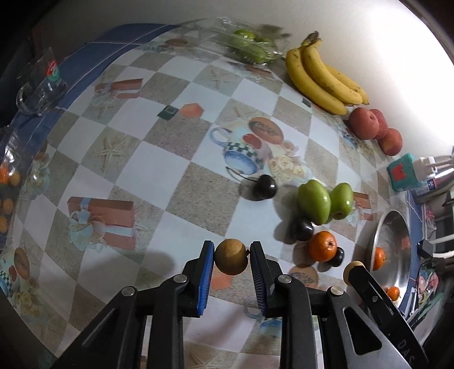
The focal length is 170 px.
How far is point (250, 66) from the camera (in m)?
0.264
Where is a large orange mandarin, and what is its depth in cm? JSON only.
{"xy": [322, 245], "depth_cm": 17.0}
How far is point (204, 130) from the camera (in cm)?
20.0
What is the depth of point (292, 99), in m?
0.255
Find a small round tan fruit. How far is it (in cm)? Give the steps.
Location: (230, 258)
Endpoints: (231, 238), (231, 275)
Size in pixels = 275 - 238 = 37 px
Physical size ≈ 2.6 cm
Distance from the camera = focal length × physical size / size in pixels = 170 × 2.6 / 37 = 11.9 cm
